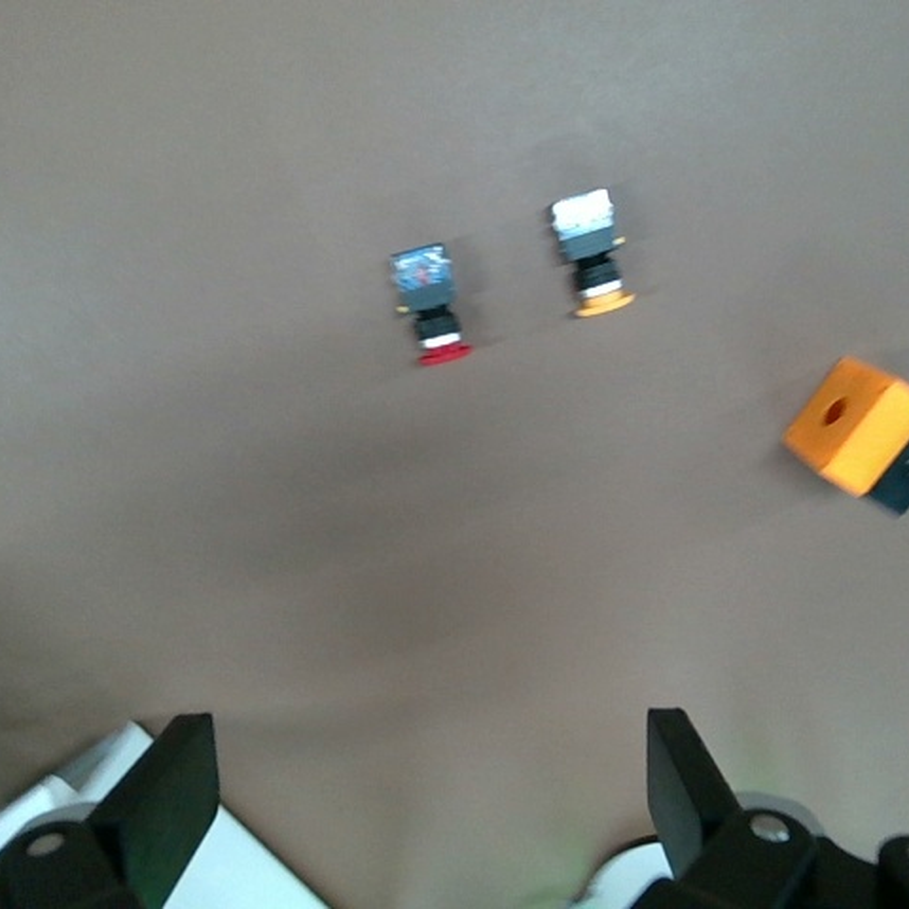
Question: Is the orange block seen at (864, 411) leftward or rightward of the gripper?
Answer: Right.

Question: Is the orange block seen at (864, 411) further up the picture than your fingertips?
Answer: Yep.

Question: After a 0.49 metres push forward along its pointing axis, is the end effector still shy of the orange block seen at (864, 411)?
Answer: Nope.

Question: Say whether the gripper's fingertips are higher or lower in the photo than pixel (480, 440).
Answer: Lower.

